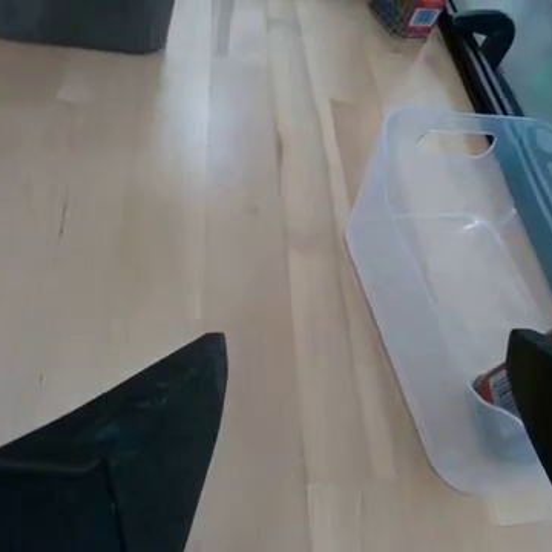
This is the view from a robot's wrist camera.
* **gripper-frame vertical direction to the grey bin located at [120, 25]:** Up.
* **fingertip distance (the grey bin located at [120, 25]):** 0.318m.
